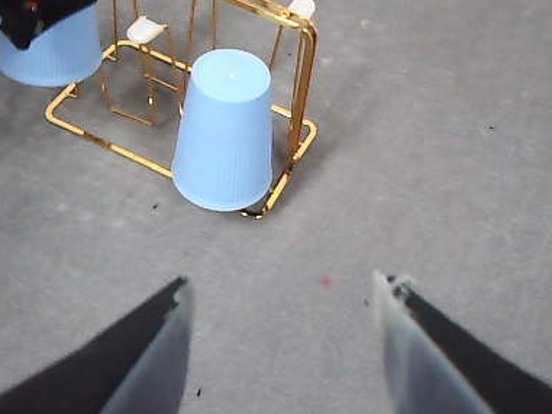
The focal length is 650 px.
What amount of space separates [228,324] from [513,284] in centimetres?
24.3

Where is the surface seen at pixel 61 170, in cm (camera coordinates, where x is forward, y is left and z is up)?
(56.8, 18.4, 3.2)

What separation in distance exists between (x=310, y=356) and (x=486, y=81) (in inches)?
14.61

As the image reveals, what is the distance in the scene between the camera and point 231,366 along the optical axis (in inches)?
19.21

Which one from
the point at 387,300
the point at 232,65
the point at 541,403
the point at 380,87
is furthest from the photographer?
the point at 380,87

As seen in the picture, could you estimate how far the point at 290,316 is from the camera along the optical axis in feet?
1.692

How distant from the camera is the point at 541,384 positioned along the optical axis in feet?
0.299

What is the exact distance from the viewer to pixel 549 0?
78.7 cm

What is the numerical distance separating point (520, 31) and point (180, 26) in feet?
1.287

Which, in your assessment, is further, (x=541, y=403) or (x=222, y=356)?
(x=222, y=356)

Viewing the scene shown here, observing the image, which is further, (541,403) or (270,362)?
(270,362)

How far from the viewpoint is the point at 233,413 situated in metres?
0.470

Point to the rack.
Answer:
[306, 67]

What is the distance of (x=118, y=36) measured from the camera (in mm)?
664

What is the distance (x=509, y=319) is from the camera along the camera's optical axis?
535mm

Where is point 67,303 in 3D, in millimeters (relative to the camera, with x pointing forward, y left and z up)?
(501, 156, -72)

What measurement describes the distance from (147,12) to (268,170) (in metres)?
0.278

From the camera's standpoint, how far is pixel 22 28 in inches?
17.80
